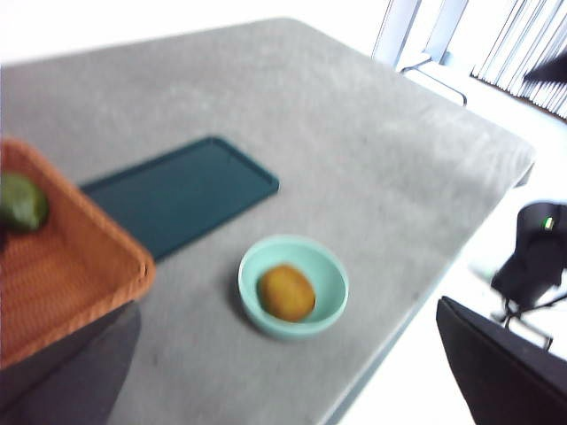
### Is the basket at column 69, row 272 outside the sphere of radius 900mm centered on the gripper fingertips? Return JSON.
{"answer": false}

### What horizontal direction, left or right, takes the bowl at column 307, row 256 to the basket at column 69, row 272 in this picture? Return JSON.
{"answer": "left"}

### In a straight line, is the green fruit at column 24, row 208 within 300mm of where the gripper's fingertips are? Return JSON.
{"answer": false}

